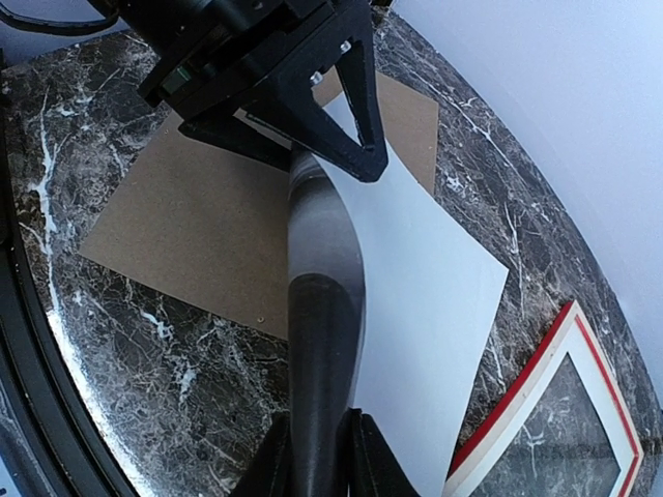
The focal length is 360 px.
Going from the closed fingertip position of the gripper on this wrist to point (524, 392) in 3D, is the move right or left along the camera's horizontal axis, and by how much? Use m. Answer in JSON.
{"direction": "right", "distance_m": 0.215}

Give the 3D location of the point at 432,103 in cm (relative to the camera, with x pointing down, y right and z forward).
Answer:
(-22.1, 16.7, 48.8)

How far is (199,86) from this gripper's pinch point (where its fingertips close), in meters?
0.123

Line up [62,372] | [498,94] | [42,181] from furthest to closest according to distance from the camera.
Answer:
[498,94] → [42,181] → [62,372]

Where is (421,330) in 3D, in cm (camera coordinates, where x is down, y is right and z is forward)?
(7.6, 9.2, 31.5)

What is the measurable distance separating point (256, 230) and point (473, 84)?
54.5cm

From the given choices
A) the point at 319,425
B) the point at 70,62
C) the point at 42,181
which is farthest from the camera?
the point at 70,62

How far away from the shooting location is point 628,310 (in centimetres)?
49.6

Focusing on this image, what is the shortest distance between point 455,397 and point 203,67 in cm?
32.7

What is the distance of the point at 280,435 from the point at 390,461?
27mm

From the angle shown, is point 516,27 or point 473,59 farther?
point 473,59

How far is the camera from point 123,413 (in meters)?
0.212

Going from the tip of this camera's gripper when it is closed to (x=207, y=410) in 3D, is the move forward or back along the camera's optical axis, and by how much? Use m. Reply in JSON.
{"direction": "forward", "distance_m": 0.141}

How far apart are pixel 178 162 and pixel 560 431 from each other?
53.2 centimetres

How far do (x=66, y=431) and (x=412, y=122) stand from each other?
504 millimetres

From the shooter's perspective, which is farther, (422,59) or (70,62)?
(422,59)

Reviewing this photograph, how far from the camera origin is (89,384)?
0.210 metres

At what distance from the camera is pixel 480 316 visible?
1.164ft

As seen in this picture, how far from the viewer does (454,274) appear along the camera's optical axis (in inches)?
14.32

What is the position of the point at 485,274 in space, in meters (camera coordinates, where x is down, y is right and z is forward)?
(0.030, 0.190, 0.382)

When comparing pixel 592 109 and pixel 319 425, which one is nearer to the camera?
pixel 319 425

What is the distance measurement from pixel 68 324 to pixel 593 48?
2.471 ft

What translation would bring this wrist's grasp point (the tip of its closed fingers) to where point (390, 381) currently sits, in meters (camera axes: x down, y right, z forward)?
(0.058, 0.056, 0.185)

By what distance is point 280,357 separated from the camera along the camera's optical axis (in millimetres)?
272

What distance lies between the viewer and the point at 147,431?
213mm

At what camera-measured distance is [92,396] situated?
0.682 feet

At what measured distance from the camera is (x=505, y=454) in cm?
29.8
